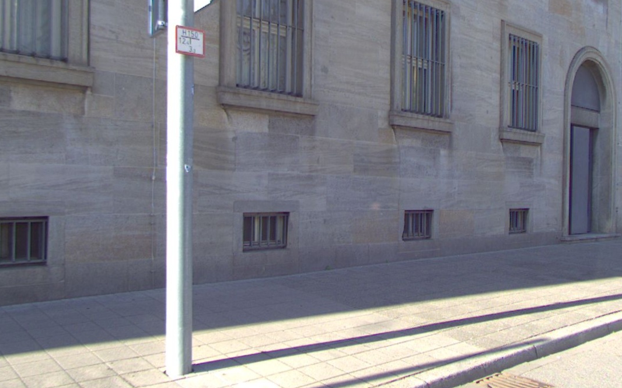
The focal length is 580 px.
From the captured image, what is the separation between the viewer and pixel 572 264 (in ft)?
33.5

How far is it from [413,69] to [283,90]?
3.33 m

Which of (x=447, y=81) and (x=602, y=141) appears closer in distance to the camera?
(x=447, y=81)

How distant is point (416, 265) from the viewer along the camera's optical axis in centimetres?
955

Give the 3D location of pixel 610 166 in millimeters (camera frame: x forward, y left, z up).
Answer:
(15417, -8082, 708)

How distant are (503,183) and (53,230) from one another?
8.94 m

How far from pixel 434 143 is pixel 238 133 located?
166 inches

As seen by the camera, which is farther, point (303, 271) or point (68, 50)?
point (303, 271)

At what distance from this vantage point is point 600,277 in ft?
29.6

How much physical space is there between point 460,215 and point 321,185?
3505mm

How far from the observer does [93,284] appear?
6.77 metres

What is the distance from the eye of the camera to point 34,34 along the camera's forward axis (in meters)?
6.38

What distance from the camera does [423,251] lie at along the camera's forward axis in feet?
34.3

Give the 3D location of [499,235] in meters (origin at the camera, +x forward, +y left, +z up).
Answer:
(11.99, -3.95, -0.82)

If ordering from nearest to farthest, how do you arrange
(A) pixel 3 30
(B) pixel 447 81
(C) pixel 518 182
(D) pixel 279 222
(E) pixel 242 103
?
1. (A) pixel 3 30
2. (E) pixel 242 103
3. (D) pixel 279 222
4. (B) pixel 447 81
5. (C) pixel 518 182

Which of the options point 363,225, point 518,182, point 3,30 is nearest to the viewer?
point 3,30

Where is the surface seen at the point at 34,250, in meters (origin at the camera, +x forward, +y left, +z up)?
(6.53, 3.08, -0.60)

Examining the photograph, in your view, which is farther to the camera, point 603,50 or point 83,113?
point 603,50

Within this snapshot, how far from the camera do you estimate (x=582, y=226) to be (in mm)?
14839

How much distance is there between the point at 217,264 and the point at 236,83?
2.38 metres

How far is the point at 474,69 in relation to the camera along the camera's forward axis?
37.5ft

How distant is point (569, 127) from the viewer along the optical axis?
13.7 meters

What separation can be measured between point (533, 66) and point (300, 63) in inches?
255
